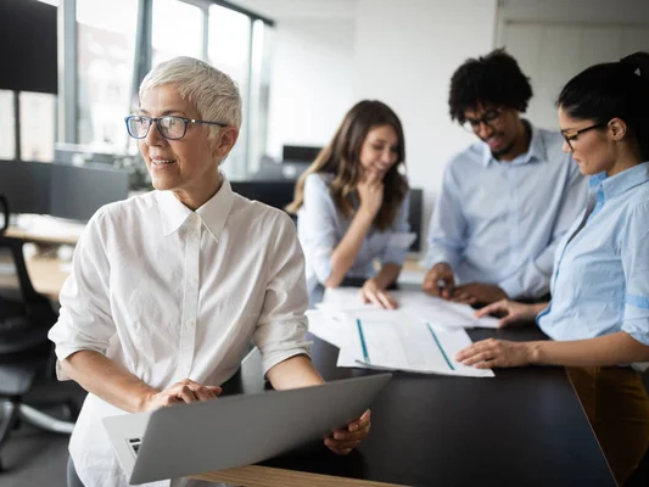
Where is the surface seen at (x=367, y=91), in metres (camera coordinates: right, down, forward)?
(0.35, -1.23, 5.04)

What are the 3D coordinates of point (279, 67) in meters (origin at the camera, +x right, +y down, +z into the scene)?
(-0.54, -2.13, 7.53)

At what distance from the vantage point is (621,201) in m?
1.46

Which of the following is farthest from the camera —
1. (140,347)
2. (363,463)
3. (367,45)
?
(367,45)

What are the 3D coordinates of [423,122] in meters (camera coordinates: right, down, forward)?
(0.79, -0.96, 4.95)

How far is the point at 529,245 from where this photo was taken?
213 cm

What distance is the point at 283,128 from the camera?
25.0ft

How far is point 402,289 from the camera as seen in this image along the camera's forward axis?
7.34 ft

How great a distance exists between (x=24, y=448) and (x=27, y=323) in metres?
0.58

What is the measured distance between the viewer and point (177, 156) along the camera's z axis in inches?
45.4

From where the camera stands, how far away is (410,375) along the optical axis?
1.39 meters

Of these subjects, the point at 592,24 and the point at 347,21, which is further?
the point at 347,21

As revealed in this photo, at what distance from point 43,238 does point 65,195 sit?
251 millimetres

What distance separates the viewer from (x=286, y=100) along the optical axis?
7.58 m

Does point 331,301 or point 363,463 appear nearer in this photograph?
point 363,463

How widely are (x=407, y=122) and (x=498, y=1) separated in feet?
3.59

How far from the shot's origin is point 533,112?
2664 mm

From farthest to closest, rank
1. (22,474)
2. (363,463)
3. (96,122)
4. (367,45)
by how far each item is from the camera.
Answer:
1. (367,45)
2. (96,122)
3. (22,474)
4. (363,463)

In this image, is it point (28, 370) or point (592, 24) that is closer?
point (28, 370)

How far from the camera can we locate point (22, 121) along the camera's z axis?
224 centimetres

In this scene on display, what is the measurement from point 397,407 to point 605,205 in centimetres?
74

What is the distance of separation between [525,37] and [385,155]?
261 centimetres

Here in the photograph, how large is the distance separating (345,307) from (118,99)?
1.66 metres
